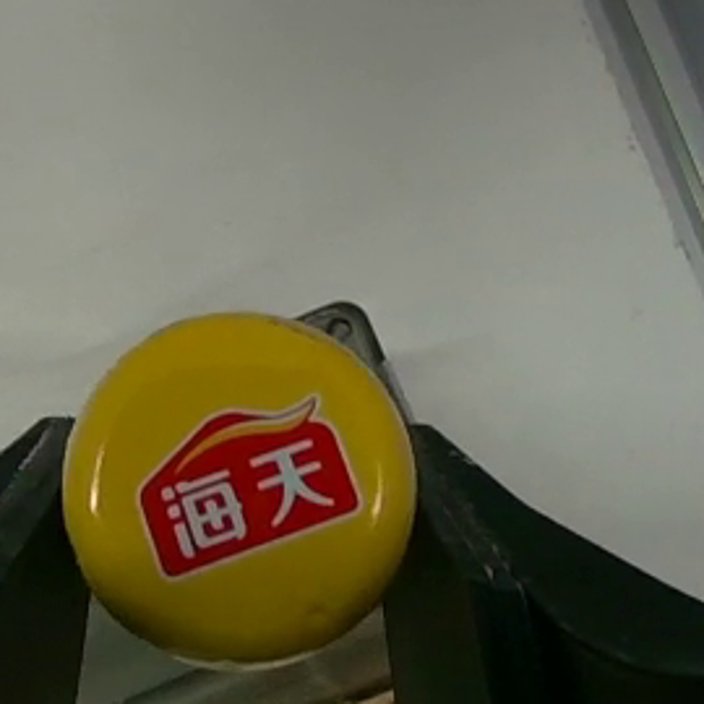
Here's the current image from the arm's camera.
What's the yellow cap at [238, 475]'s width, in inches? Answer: About 1.3 inches.
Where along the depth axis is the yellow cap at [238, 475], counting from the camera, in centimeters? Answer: About 9.7 centimeters.
